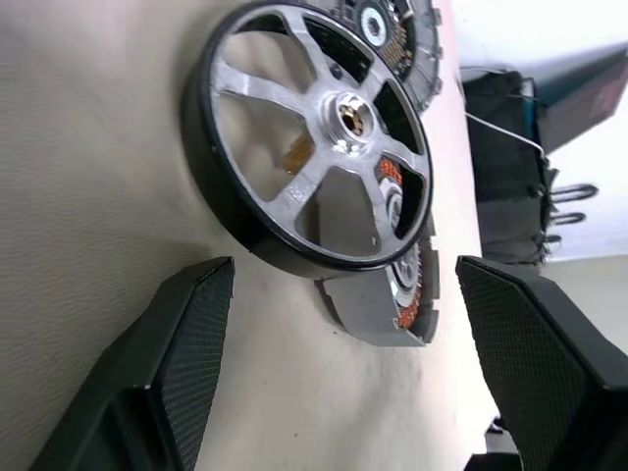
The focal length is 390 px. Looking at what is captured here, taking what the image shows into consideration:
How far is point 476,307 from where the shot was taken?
0.319 ft

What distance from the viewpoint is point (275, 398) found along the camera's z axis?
11.9cm

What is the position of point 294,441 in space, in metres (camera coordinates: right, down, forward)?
(-0.006, 0.066, 0.125)

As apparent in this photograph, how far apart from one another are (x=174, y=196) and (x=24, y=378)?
0.154 feet

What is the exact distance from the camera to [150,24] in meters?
0.093

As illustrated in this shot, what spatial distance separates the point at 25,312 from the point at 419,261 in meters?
0.165

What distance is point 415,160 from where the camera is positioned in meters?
0.127

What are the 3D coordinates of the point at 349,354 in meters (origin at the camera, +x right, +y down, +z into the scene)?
(0.016, 0.051, 0.169)

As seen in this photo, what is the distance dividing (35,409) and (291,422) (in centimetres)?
8.0

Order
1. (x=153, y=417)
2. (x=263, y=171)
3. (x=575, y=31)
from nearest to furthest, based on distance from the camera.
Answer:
(x=153, y=417) < (x=263, y=171) < (x=575, y=31)

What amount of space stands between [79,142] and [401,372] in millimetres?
202

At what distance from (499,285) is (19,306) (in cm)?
9.0

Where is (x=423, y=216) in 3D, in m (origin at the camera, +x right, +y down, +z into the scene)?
(0.036, -0.007, 0.125)

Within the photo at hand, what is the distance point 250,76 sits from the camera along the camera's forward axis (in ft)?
0.309

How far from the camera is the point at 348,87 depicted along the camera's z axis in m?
0.111

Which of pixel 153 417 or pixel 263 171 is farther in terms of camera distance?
pixel 263 171

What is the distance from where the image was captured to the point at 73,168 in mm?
73

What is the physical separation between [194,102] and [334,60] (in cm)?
5.8

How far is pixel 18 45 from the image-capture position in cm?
6.7

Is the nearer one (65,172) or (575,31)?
(65,172)

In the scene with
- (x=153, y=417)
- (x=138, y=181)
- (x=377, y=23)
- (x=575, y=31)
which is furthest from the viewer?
(x=575, y=31)

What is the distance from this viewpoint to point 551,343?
0.209 ft
